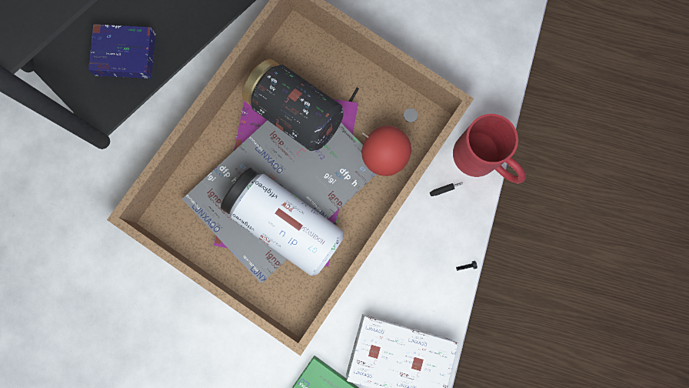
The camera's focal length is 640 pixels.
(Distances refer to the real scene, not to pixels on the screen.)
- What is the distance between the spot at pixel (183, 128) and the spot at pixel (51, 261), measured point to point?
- about 26.7cm
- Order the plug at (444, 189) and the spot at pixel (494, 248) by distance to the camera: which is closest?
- the plug at (444, 189)
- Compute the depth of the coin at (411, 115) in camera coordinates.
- about 90.8cm
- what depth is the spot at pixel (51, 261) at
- about 87.6cm
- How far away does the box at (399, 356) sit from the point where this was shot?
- about 79.9cm
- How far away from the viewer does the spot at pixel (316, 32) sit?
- about 92.5cm
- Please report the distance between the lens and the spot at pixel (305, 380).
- about 82.7cm
